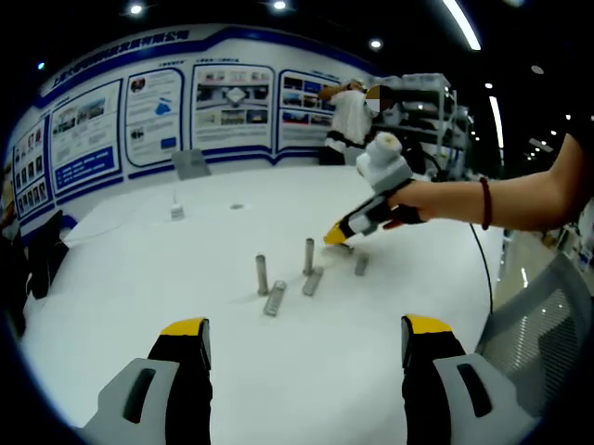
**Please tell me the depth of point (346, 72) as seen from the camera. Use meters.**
2.234 m.

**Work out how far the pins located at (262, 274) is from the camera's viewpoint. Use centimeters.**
23.3 cm.

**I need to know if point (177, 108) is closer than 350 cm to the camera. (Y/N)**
Y.

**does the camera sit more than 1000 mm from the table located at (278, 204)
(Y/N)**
N.

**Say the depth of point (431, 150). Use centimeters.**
277.0 cm.

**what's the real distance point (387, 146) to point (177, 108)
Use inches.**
85.7 in.

